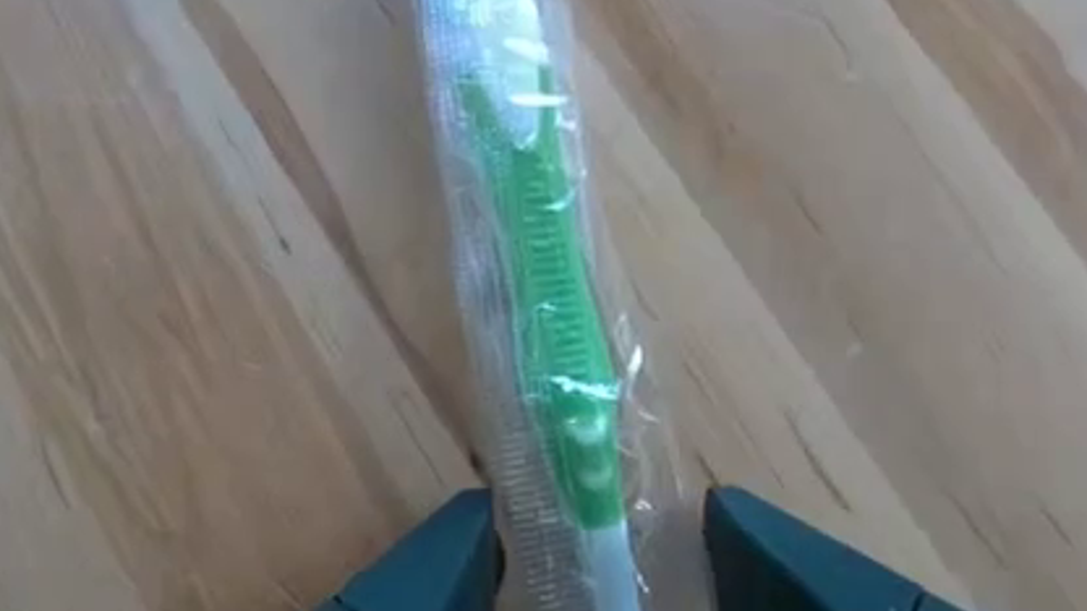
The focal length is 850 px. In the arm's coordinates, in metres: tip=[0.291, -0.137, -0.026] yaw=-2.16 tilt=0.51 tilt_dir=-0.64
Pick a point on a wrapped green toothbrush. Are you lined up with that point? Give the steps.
Wrapped green toothbrush: at (539, 296)
Where the gripper would land: (611, 515)
Offset right in the picture ≈ -0.010 m
Offset up in the picture ≈ 0.026 m
Picture right, in the arm's axes = (cos(yaw), sin(yaw)) = (cos(-2.16), sin(-2.16)) = (-0.556, -0.831)
Picture up, in the arm's axes = (-sin(yaw), cos(yaw)) = (0.831, -0.556)
Move = offset right × picture right + offset up × picture up = -0.010 × (-0.556, -0.831) + 0.026 × (0.831, -0.556) = (0.027, -0.006) m
Goal = tip + move = (0.291, -0.137) + (0.027, -0.006) = (0.318, -0.143) m
Length of the move = √(0.027² + (-0.006)²) = 0.028 m
Lined up (within 0.02 m)? 0.028 ≥ 0.02, so no
